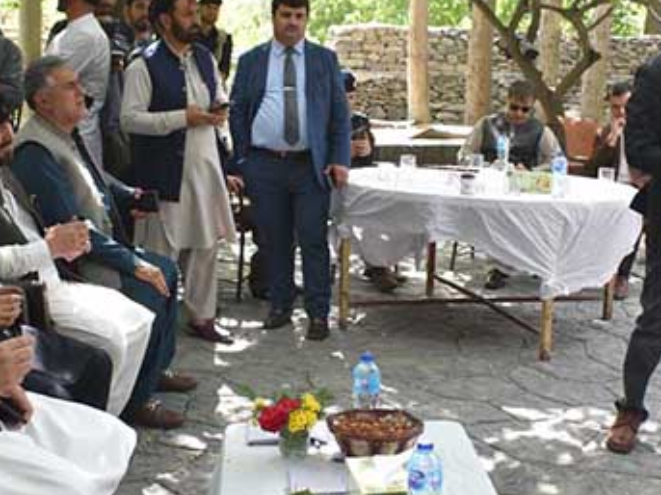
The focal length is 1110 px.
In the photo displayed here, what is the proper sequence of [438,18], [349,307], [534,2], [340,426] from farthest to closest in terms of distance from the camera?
[438,18], [534,2], [349,307], [340,426]

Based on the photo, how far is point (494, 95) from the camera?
792 inches

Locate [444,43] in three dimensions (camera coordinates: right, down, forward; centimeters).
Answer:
(215, -385, 2087)

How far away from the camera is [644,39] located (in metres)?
20.6

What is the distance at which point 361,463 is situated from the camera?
2861 millimetres

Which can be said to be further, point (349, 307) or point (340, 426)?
point (349, 307)

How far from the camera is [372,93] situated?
2045cm

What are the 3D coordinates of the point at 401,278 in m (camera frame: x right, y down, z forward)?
(0.50, 0.22, 7.80)

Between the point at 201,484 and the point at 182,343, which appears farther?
the point at 182,343

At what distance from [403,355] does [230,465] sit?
289 cm

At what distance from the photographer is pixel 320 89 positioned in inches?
240

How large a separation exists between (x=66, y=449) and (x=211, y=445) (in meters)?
1.48

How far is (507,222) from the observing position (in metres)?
5.87

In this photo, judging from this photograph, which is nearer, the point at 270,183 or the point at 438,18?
the point at 270,183

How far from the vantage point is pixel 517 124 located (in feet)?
23.8

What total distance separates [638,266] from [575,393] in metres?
3.09

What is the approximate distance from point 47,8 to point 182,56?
22.4 metres

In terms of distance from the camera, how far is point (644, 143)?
14.1 ft

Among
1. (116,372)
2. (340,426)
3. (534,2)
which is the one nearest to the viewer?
(340,426)

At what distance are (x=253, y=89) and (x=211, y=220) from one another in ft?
2.48

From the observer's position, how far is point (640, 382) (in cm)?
459

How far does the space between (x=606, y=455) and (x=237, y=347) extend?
7.34ft

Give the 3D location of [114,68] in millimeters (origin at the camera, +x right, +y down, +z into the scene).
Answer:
(-1220, -1016, 6364)
